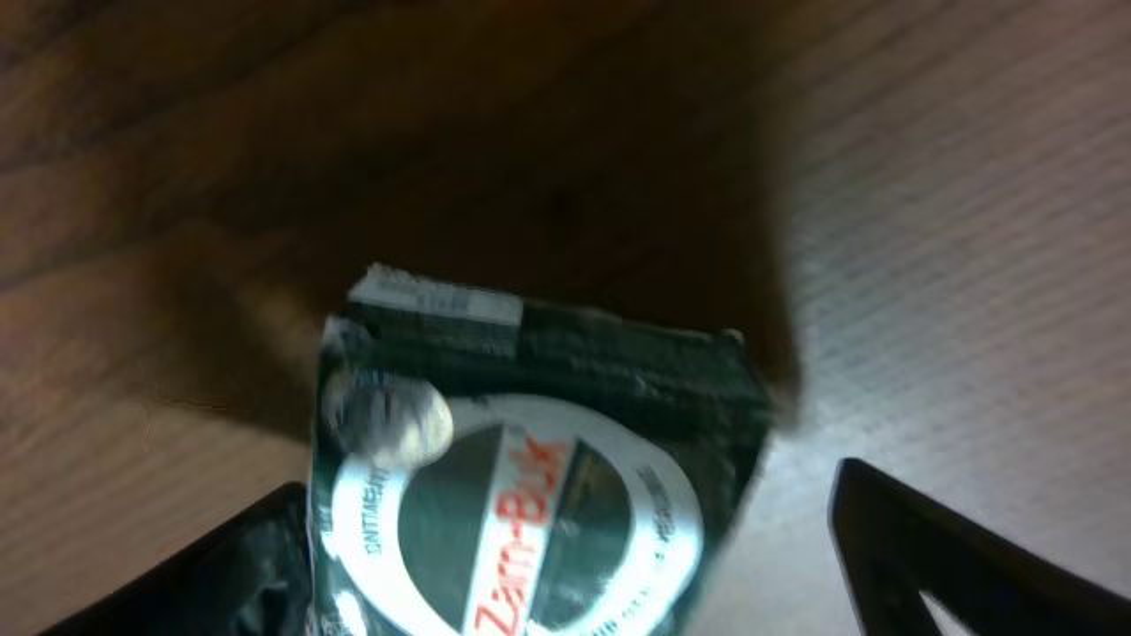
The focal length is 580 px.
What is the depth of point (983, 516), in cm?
11.6
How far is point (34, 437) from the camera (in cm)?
11.0
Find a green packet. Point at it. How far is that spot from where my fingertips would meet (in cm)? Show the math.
Where the fingertips would meet: at (559, 525), depth ≈ 9.5 cm
Green packet: at (543, 527), depth ≈ 8.3 cm
Forward = object depth - fingertip depth = 8.3 - 9.5 = -1.2 cm
Right of the fingertips ≈ -0.2 cm
Down from the fingertips ≈ -0.4 cm
Distance = √(forward² + right² + down²) = √((-1.2)² + (-0.2)² + (-0.4)²) = 1.3 cm
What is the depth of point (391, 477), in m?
0.08
